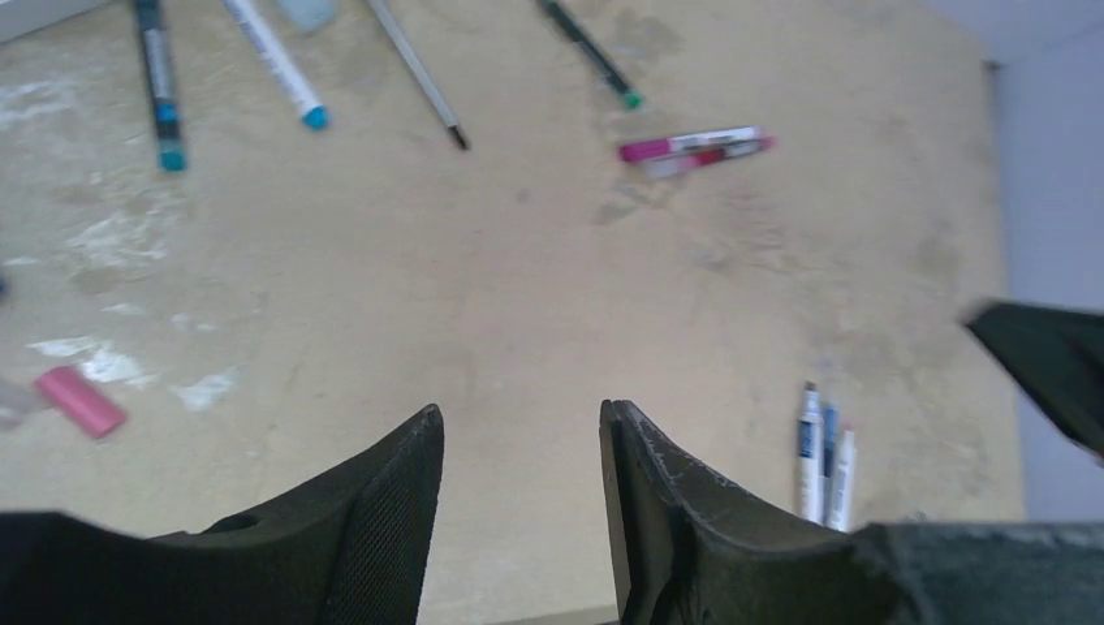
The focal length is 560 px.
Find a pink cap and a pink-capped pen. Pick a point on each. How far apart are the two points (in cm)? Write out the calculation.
Pink cap: pixel (70, 393), depth: about 21.7 cm
Pink-capped pen: pixel (668, 146), depth: about 38.7 cm
Gap in the image plane: about 30.5 cm
Depth gap = 38.7 - 21.7 = 17.0 cm
Straight-line distance = sqrt(gap in the image plane^2 + depth gap^2) = sqrt(30.5^2 + 17.0^2) = 34.9 cm
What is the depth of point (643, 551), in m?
0.09
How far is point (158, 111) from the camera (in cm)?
24.0
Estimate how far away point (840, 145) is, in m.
0.51
